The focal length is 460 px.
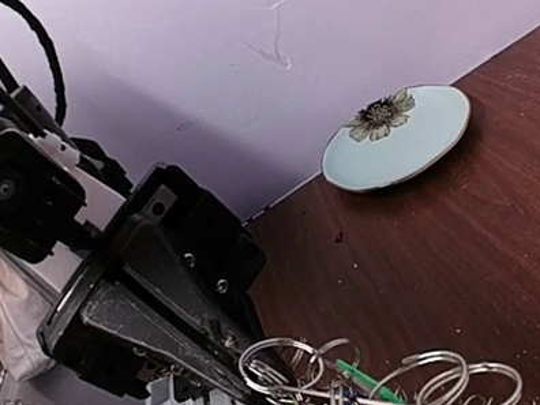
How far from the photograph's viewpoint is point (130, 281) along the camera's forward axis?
0.174 m

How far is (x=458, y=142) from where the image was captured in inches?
19.19

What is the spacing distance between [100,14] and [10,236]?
0.497m

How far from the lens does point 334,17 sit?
599 millimetres

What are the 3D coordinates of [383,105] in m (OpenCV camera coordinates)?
(0.155, -0.134, 0.613)

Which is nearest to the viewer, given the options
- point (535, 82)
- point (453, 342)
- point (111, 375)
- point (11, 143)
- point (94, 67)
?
point (11, 143)

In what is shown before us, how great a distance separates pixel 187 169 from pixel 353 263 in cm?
31.8

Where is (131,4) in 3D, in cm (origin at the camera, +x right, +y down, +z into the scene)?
(-18.7, -25.4, 55.2)

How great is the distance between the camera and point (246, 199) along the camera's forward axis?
0.706 m

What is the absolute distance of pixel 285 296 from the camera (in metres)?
0.476

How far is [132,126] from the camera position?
0.627 meters

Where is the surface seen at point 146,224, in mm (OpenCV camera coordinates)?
(-49, 9, 180)

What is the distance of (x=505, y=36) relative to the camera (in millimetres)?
640

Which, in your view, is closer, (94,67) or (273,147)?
(94,67)

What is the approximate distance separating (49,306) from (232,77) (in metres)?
0.466

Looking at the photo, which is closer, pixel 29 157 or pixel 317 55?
pixel 29 157

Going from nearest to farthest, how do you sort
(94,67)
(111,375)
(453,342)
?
(111,375) → (453,342) → (94,67)

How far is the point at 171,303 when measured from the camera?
15.9cm

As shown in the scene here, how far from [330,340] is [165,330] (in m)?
0.271

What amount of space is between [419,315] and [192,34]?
0.449 m

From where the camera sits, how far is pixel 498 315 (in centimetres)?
31.0

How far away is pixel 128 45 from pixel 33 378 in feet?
1.804
